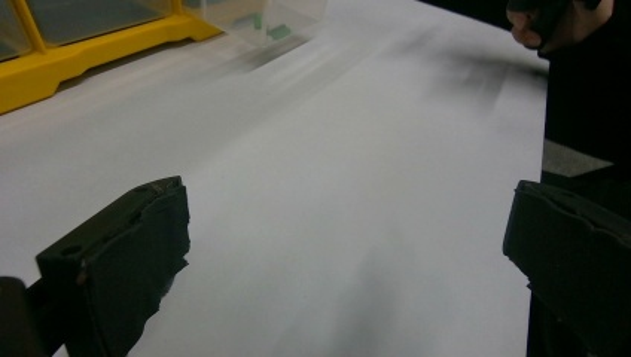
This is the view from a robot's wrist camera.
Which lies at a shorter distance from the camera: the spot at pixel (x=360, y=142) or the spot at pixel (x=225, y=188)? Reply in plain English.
Pretty sure it's the spot at pixel (x=225, y=188).
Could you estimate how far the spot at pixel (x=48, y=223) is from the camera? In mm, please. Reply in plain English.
That's 159 millimetres.
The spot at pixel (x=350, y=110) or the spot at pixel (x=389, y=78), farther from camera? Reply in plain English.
It's the spot at pixel (x=389, y=78).
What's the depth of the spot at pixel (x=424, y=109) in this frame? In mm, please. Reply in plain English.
About 304 millimetres.
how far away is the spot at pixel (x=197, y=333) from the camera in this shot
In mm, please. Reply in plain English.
136 millimetres, roughly.
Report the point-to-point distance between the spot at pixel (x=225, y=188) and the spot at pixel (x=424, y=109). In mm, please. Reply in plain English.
Somewhere around 205 millimetres.
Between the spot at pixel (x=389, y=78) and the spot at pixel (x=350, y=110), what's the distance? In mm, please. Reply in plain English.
They're about 88 millimetres apart.
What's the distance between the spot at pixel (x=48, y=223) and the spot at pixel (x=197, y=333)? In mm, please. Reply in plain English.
That's roughly 96 millimetres.
